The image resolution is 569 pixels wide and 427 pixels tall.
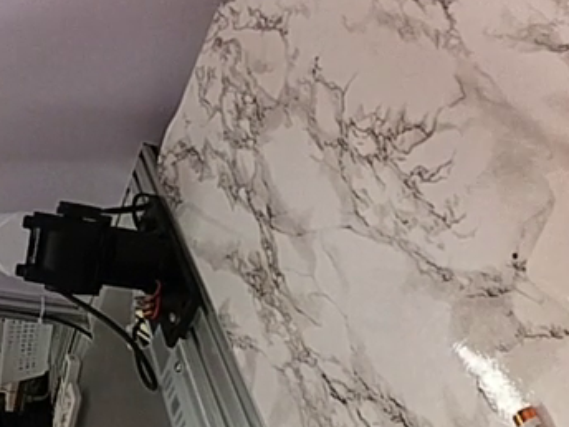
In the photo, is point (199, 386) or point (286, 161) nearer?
point (286, 161)

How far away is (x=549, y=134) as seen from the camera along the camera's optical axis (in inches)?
9.57

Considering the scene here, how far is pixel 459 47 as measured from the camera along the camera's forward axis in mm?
302

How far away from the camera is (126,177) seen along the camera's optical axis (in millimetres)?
758

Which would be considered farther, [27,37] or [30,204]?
[30,204]

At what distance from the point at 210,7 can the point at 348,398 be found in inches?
20.52

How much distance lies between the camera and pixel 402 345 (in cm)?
29.5

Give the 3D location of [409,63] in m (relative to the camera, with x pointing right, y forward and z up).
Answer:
(0.077, 0.335, 0.091)

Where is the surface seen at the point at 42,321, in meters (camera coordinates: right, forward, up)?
(-0.368, 0.802, -0.163)

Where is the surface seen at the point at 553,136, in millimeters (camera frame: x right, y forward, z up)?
(123, 241, 37)

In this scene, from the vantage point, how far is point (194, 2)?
0.66 meters

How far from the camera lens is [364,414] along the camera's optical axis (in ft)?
1.01

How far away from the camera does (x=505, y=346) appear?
0.24m

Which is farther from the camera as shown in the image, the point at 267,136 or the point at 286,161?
the point at 267,136

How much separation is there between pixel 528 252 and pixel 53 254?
410 mm

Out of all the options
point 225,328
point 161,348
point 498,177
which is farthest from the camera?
point 161,348

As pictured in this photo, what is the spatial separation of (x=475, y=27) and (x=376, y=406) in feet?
0.70

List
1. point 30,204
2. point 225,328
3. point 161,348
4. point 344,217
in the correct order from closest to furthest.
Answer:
point 344,217
point 225,328
point 161,348
point 30,204

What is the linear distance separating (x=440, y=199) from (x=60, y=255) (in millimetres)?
355

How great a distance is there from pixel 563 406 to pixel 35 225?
0.45 m

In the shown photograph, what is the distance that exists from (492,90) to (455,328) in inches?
4.74

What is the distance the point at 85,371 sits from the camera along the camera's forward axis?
81.0 centimetres

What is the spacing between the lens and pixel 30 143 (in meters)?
0.68
